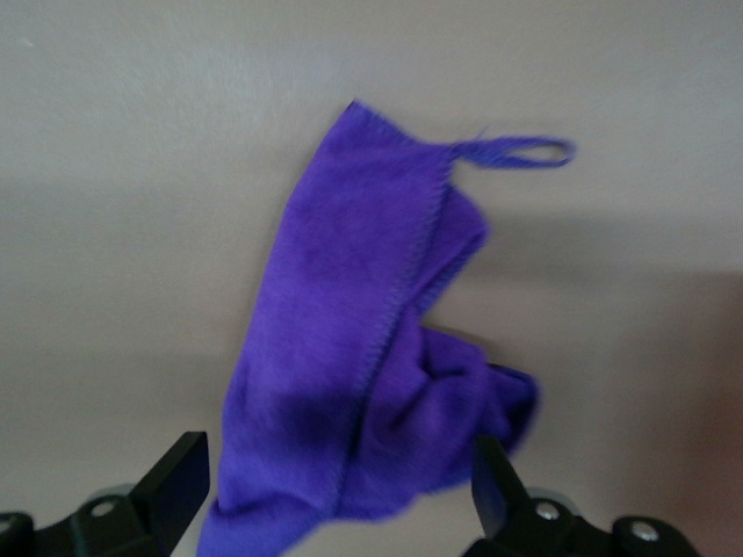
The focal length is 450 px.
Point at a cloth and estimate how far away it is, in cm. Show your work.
Position in the image: (356, 406)
Edges: (358, 518), (427, 145)
Size in pixels = sqrt((427 - 358)^2 + (518 - 145)^2) = 379 px
Real size: about 16.7 cm
Depth = focal length * real size / size in pixels = 450 * 16.7 / 379 = 19.8 cm
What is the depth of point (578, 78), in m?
0.182
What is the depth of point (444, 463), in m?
0.187
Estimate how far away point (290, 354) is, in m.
0.186
